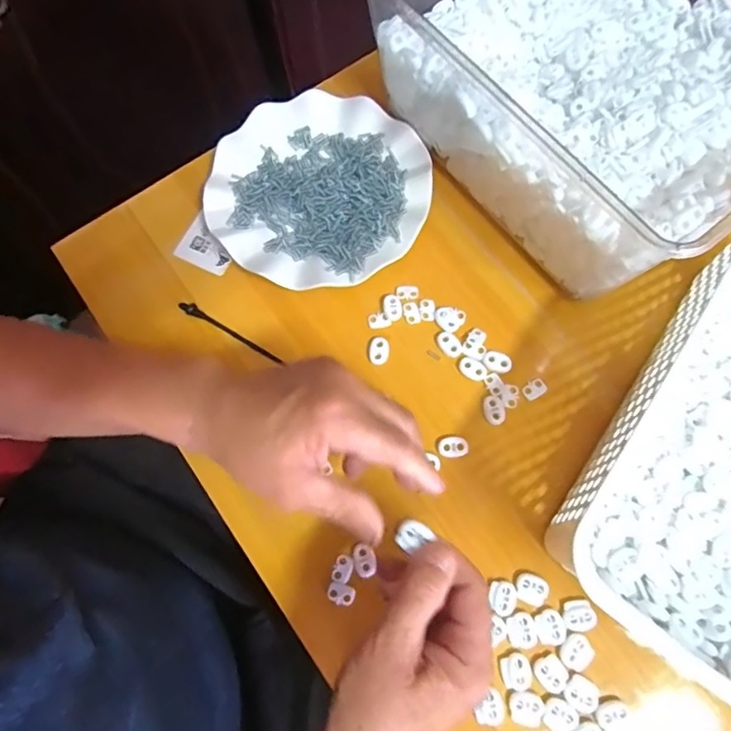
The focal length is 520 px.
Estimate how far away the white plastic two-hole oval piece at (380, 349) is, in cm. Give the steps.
Opposite edges: (378, 336), (378, 365)
Real size ≈ 2.4 cm
Size in pixels = 365 - 336 = 29 px
Depth = focal length * real size / size in pixels = 520 * 2.4 / 29 = 43.0 cm
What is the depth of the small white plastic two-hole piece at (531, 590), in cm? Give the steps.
Opposite edges: (532, 573), (532, 607)
Real size ≈ 2.3 cm
Size in pixels = 607 - 573 = 34 px
Depth = focal length * real size / size in pixels = 520 * 2.3 / 34 = 35.2 cm
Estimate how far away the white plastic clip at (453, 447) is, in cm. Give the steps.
Opposite edges: (436, 447), (469, 447)
Real size ≈ 2.5 cm
Size in pixels = 469 - 436 = 33 px
Depth = focal length * real size / size in pixels = 520 * 2.5 / 33 = 39.4 cm
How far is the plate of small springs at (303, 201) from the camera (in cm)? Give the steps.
Opposite edges: (202, 194), (432, 194)
Real size ≈ 19.7 cm
Size in pixels = 432 - 202 = 230 px
Depth = focal length * real size / size in pixels = 520 * 19.7 / 230 = 44.5 cm
